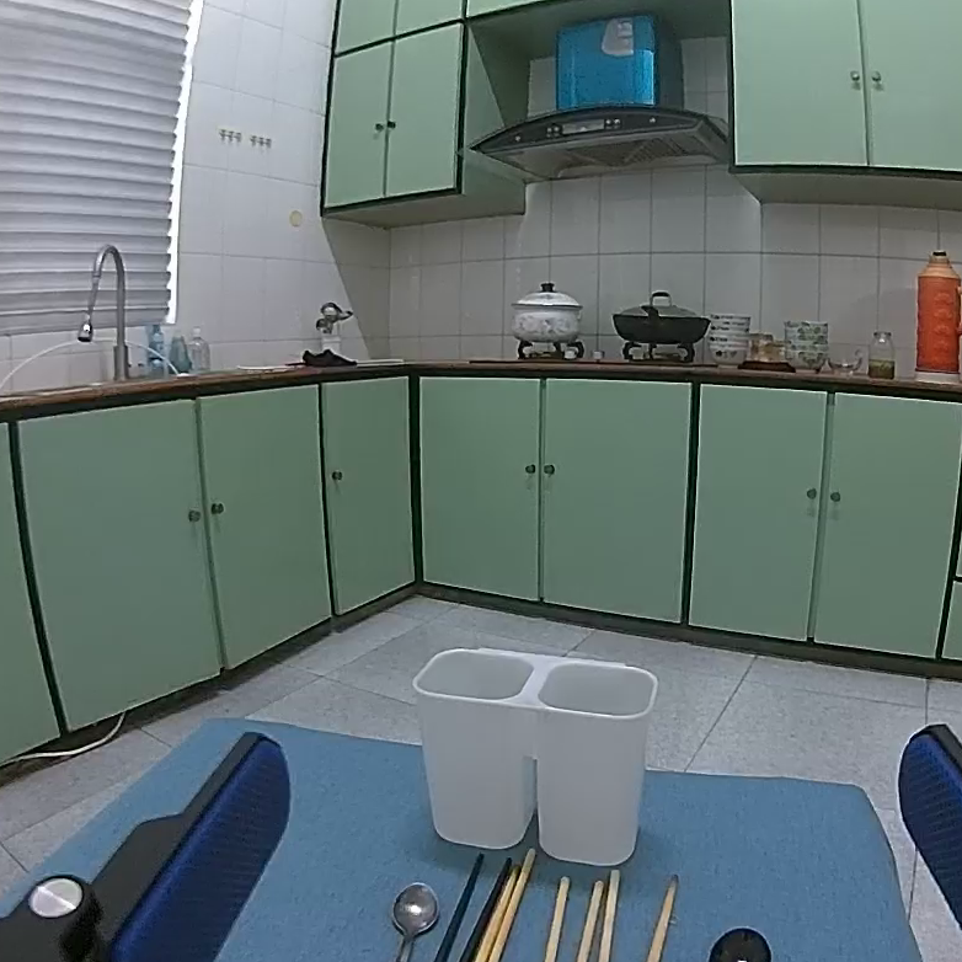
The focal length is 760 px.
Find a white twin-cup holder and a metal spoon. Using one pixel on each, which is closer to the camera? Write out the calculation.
White twin-cup holder: pixel (522, 732), depth ≈ 44.9 cm
Metal spoon: pixel (412, 909), depth ≈ 40.7 cm
Depths: 40.7 < 44.9
Closer: metal spoon
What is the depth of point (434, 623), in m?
2.279
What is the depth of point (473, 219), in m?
2.788
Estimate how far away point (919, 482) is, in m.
1.813
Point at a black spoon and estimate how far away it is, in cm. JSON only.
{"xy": [741, 960], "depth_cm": 36.3}
